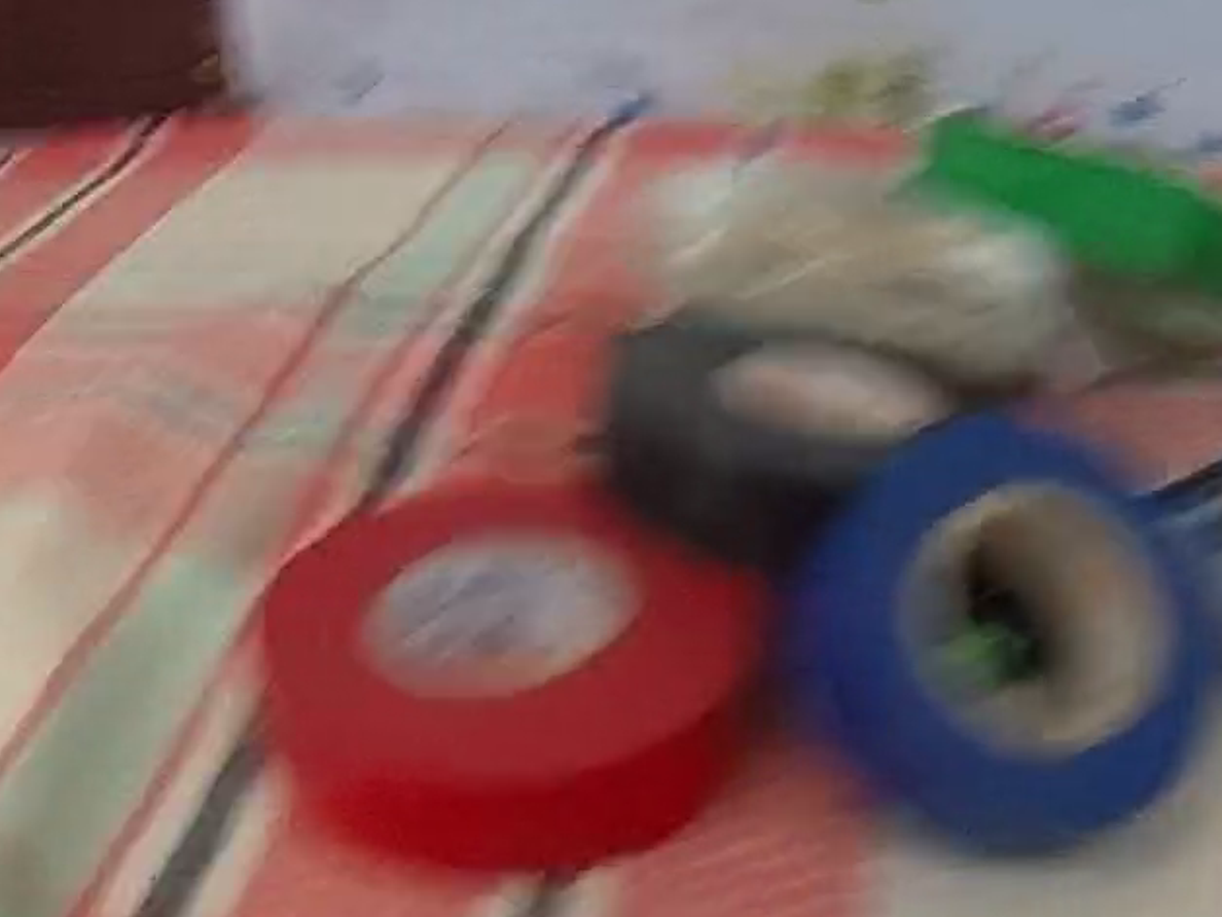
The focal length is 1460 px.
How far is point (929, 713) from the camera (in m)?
0.179
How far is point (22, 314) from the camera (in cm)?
31.7
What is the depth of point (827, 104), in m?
0.446
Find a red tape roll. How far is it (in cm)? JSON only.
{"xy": [497, 678], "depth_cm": 19.3}
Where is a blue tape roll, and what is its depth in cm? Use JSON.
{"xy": [1038, 766], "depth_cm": 18.0}
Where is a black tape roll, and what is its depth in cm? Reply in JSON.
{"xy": [746, 433], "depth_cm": 22.0}
